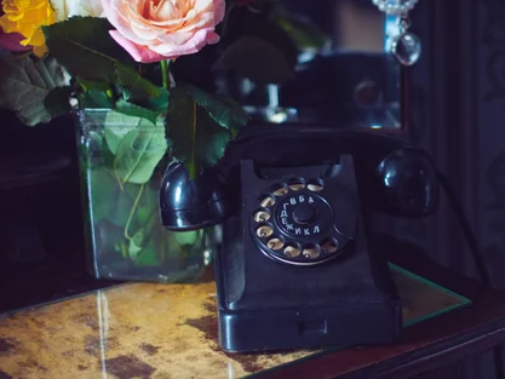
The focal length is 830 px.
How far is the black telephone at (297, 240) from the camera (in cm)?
77.1
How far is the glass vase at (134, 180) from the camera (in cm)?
88.4
